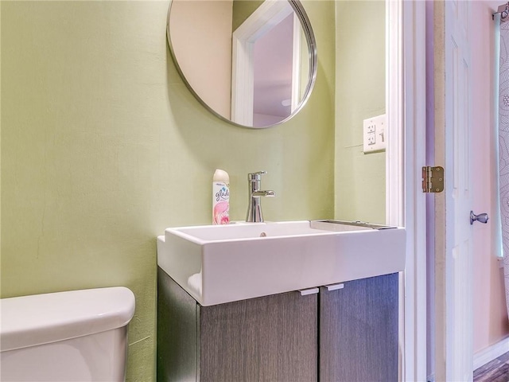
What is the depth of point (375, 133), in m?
1.036
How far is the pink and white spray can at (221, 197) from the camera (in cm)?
93.8
